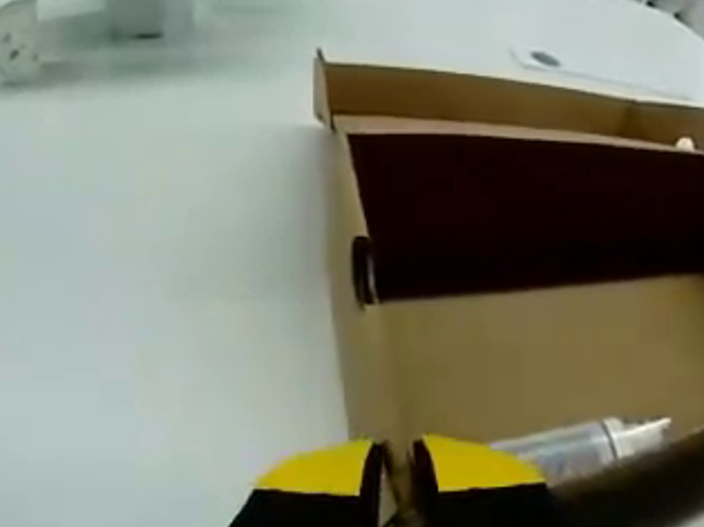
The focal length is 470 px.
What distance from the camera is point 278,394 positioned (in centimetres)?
21.3

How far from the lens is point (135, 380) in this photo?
20.9cm

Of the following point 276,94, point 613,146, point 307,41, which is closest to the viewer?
point 613,146

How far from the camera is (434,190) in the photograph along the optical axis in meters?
0.223

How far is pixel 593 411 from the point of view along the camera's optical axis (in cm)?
20.2

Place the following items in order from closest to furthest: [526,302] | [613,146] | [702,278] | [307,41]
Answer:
[613,146]
[526,302]
[702,278]
[307,41]

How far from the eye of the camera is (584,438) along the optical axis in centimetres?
17.3

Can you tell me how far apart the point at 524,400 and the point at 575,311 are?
0.075 m

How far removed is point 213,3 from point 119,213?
417 mm

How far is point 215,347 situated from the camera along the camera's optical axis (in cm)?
22.6

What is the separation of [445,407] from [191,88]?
1.130 ft

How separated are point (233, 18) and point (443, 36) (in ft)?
0.856

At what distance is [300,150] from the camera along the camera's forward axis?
0.337 meters

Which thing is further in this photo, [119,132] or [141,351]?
[119,132]

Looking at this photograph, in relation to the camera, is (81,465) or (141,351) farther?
(141,351)

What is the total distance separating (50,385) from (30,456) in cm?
4.0

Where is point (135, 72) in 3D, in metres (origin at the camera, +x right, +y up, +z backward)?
(-0.221, 0.184, -0.409)

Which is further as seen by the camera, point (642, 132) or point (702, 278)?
point (642, 132)

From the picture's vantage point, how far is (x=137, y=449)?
0.612ft

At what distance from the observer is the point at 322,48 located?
1.518ft

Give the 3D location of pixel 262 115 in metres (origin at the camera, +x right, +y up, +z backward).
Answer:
(-0.074, 0.119, -0.366)

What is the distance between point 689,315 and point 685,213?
2.75 inches

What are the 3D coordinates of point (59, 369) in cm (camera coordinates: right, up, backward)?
(-15.2, -5.6, -20.6)
